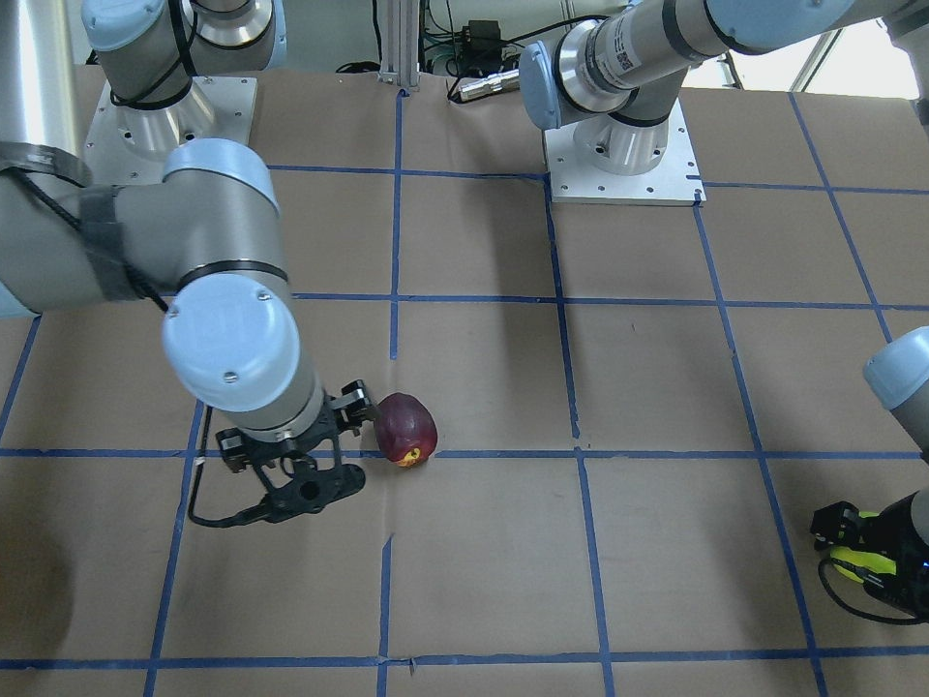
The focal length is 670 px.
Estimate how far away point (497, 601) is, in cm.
77.0
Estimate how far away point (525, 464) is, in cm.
85.5
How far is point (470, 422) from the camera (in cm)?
87.8
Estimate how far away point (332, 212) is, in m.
1.042
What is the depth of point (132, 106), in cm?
99.8
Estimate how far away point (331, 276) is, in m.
0.984
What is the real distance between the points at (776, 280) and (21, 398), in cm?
107.1
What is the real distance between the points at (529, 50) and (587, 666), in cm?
77.8
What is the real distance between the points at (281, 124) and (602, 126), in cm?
53.1
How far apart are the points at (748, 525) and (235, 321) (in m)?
0.695
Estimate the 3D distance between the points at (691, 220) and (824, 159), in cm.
29.4
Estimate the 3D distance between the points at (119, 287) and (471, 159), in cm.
75.8
